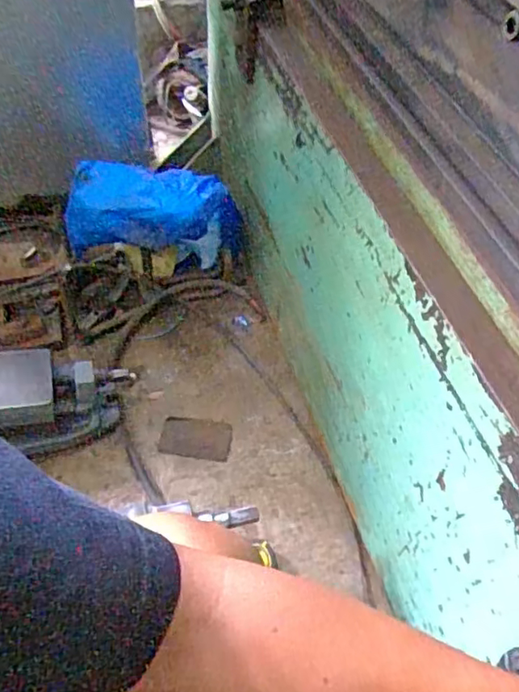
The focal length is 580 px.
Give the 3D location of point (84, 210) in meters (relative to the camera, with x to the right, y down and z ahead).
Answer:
(-0.323, -0.249, 1.070)

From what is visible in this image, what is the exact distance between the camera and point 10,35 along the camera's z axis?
1014 millimetres

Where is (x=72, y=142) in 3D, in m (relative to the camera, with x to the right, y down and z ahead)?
(-0.393, -0.428, 1.219)

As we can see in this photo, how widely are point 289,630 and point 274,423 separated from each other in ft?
2.426

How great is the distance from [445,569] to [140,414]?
22.92 inches

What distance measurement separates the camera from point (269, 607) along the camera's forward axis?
11.80 inches

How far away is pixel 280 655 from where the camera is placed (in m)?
0.289

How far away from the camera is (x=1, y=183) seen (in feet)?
4.142

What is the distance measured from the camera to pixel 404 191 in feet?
2.120

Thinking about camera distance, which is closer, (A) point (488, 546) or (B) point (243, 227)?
(A) point (488, 546)

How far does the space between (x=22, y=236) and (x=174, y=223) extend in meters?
0.418

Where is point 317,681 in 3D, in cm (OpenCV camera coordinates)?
(2.9, 16.5, 28.6)

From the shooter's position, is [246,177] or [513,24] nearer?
[513,24]

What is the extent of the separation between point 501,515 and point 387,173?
0.387 metres

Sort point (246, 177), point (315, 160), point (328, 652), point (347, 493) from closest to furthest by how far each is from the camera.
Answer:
point (328, 652) → point (315, 160) → point (347, 493) → point (246, 177)

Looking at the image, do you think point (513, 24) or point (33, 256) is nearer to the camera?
point (513, 24)

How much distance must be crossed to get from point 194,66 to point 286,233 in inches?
28.67

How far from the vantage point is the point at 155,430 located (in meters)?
1.010

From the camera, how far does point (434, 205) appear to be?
600mm

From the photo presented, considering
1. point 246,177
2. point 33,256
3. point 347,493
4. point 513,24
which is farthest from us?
point 33,256

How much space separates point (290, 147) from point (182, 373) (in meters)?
0.457

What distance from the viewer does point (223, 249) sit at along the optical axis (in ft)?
3.861

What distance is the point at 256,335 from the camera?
3.814 ft
